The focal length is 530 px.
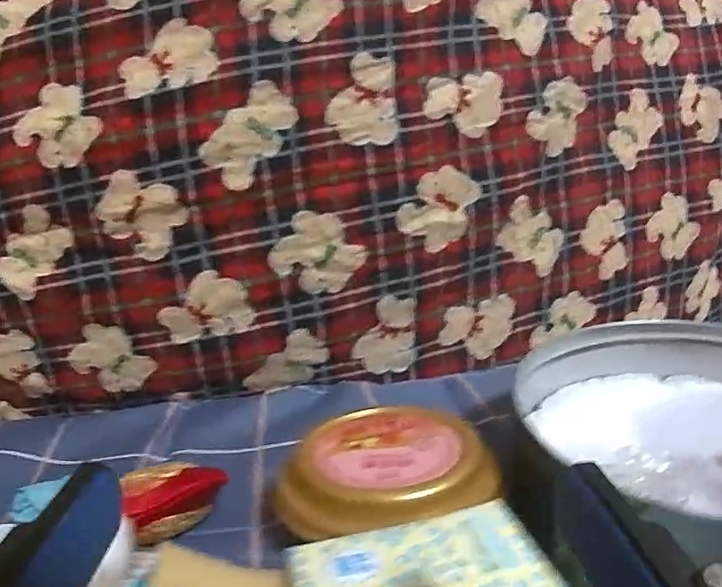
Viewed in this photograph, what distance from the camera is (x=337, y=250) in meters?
0.433

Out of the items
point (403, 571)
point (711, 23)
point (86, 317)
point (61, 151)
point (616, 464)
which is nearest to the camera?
point (403, 571)

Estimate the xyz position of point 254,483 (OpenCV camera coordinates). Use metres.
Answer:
(-0.069, 0.124, 0.322)

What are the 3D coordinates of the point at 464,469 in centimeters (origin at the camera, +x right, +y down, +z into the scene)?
(5.1, 8.4, 23.8)

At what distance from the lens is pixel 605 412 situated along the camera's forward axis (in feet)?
1.150

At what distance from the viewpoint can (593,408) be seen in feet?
1.170

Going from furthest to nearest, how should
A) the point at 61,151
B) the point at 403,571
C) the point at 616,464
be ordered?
the point at 61,151 → the point at 616,464 → the point at 403,571

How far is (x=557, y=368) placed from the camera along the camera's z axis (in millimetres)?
370

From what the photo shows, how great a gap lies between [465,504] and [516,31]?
1.305ft

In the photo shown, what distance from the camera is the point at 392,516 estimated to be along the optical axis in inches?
8.54

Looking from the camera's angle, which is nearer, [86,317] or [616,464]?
[616,464]

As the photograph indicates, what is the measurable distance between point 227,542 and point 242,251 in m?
0.231

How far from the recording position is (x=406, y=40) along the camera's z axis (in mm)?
397

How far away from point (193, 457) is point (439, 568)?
0.242 meters

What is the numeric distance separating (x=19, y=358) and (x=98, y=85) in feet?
0.825

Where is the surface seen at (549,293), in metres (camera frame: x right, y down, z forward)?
(0.188, -0.002, 0.498)

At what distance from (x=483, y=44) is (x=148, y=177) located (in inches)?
12.01

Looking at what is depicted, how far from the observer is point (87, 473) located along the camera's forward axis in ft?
0.304

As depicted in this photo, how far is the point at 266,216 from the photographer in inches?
16.23

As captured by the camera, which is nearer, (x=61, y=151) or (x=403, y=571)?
(x=403, y=571)

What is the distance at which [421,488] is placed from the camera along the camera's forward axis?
0.226 m

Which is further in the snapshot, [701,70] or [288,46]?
[701,70]

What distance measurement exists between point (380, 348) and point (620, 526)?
39.3cm
